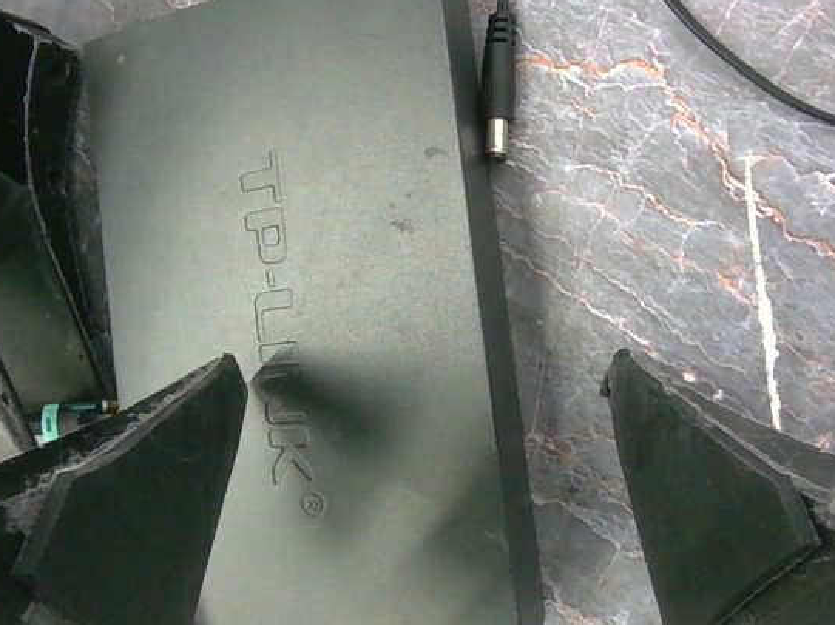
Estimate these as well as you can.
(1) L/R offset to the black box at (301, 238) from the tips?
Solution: Looks like 0.029 m left.
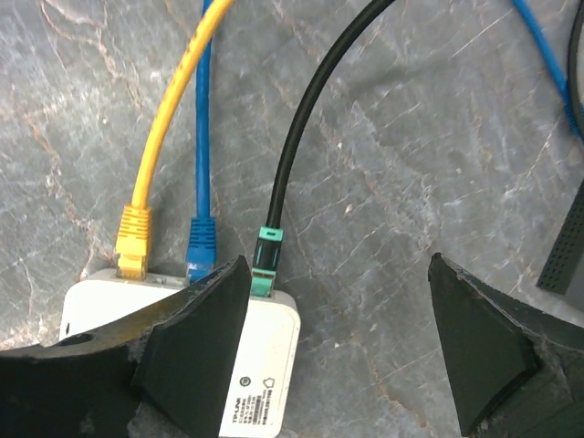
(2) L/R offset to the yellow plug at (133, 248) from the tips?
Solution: Looks like 0.093 m left.
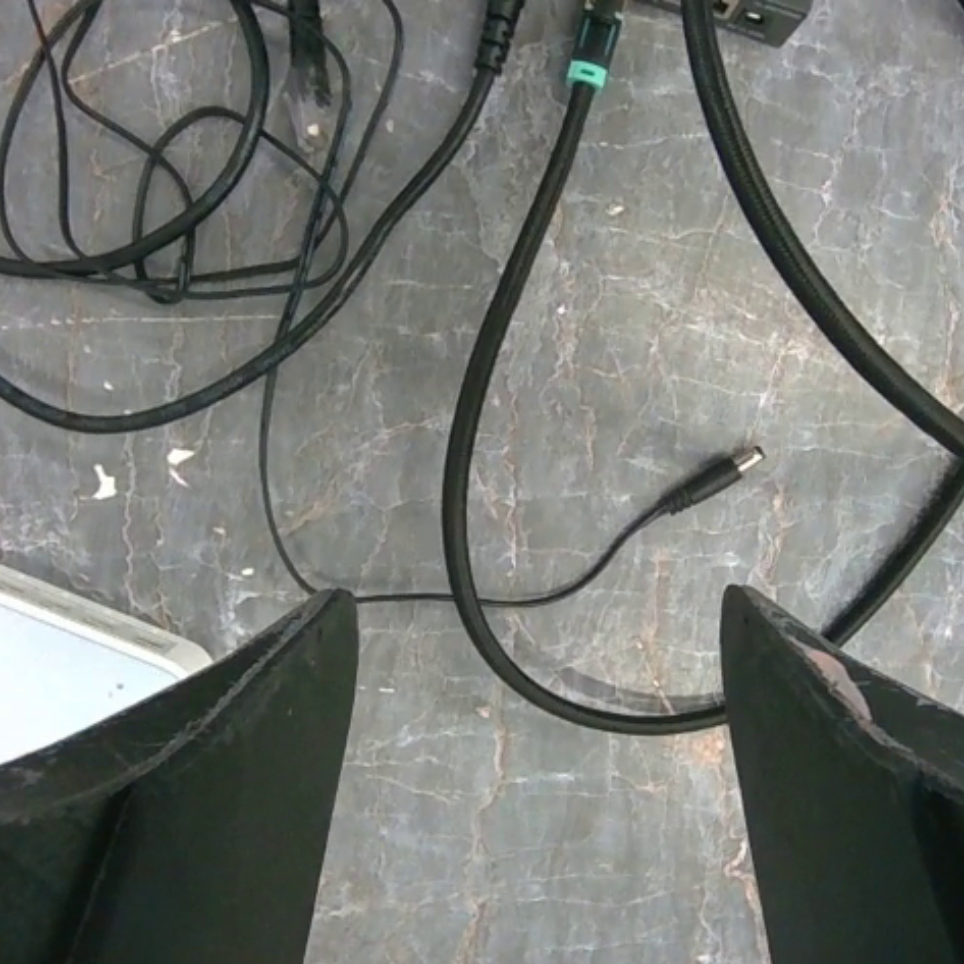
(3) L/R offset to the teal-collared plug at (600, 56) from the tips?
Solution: Looks like 0.019 m right.
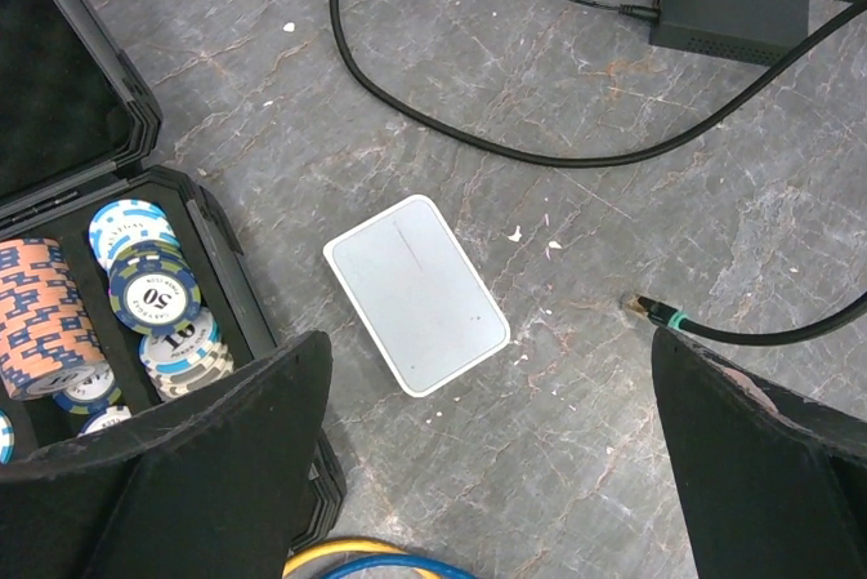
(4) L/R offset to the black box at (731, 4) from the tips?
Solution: Looks like 0.160 m right.
